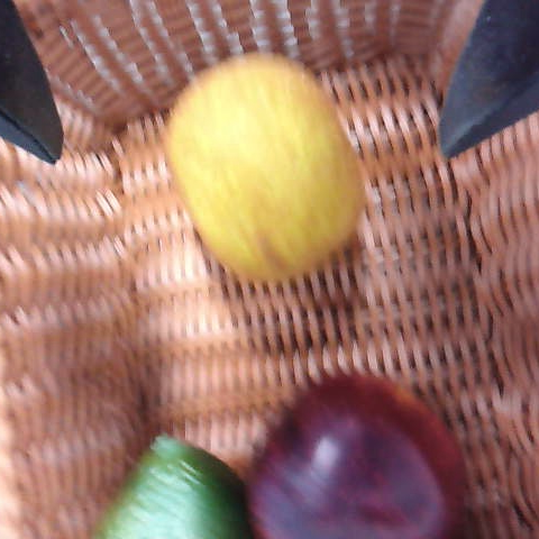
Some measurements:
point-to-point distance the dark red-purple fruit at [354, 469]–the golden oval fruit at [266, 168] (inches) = 3.4
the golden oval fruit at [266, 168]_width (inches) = 2.1
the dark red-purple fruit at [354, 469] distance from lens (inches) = 5.1
